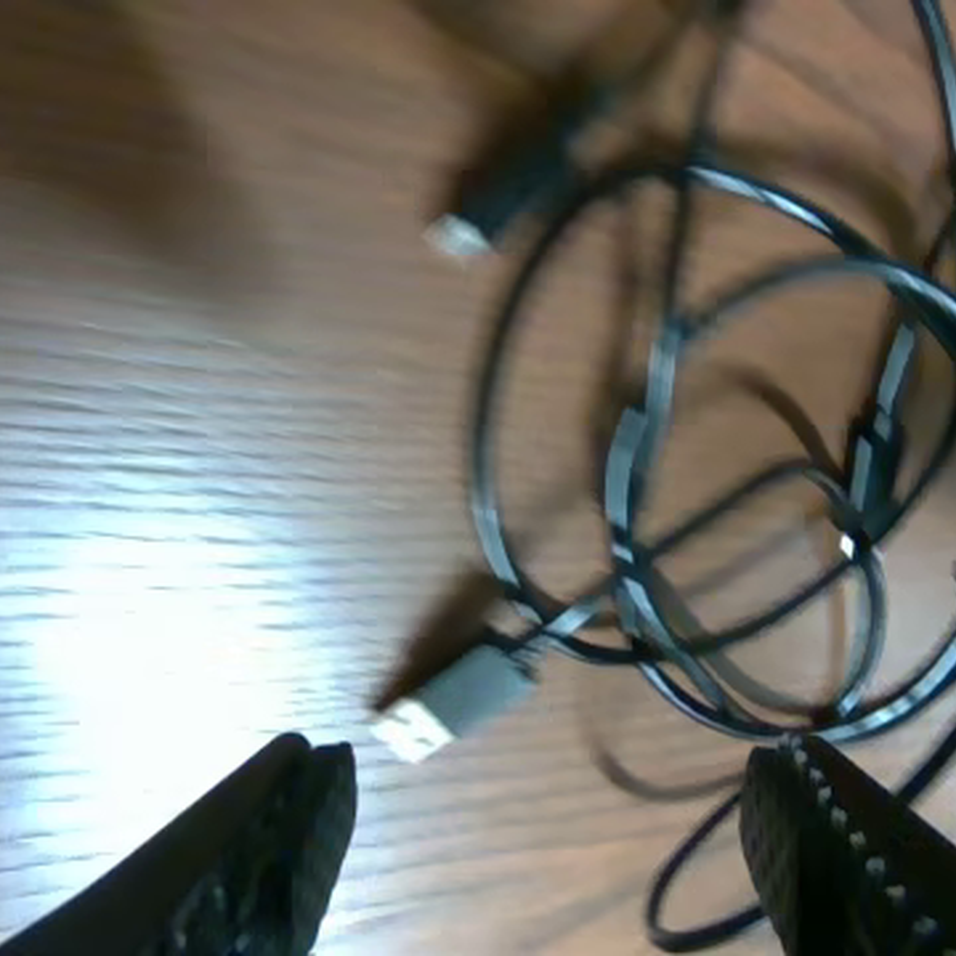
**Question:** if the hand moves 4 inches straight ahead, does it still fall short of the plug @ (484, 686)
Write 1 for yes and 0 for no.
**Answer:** 0

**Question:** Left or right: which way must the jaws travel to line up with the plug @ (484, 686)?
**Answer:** Left.

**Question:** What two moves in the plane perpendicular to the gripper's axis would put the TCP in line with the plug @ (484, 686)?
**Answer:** 0.5 inches to the left; 1.8 inches down.

